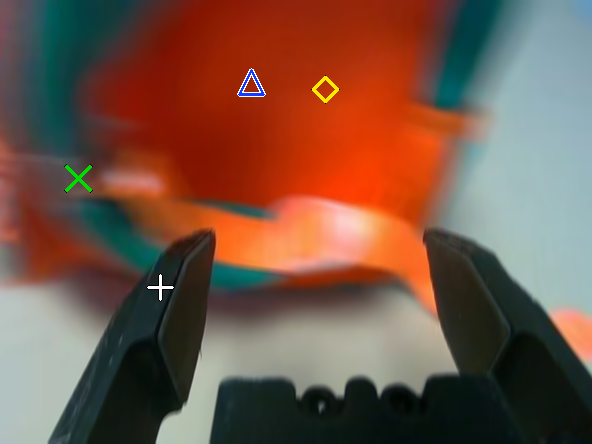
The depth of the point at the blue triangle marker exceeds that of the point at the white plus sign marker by 101 mm.
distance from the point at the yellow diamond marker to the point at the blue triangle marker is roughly 39 mm
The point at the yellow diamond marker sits 190 mm from the camera.
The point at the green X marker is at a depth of 190 mm.
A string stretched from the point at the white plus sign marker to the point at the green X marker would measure 137 mm.
